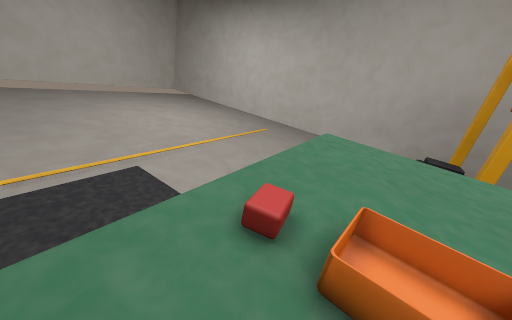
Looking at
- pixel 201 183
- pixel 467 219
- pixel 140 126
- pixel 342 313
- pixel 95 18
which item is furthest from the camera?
pixel 95 18

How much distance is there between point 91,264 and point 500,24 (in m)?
5.239

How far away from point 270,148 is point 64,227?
263.4 cm

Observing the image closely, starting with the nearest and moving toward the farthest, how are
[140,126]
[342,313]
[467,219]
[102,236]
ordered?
[342,313], [102,236], [467,219], [140,126]

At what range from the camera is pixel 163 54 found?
6.687 meters

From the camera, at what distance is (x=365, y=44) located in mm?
4130

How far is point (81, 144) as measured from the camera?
2336mm

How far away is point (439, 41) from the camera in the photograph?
3565 millimetres

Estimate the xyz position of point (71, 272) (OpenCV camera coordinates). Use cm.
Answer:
(-19.0, 11.6, 22.1)

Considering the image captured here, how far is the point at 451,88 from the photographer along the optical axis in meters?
3.610

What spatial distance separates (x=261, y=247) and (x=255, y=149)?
2.980m

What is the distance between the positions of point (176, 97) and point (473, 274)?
657.3 centimetres

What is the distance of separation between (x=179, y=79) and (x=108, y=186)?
627.6cm

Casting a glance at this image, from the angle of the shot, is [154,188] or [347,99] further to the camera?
[347,99]

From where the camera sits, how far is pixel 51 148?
2136mm

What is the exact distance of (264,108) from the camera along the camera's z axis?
5.632 m

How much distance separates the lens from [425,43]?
366.4 centimetres

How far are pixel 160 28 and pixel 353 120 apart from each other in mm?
6017

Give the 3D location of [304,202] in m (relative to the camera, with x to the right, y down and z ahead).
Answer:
(0.099, 0.087, 0.438)

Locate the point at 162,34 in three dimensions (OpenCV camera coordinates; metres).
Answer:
(-2.802, -3.761, 6.445)

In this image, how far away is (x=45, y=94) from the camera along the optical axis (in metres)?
3.839

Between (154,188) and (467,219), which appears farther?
(154,188)
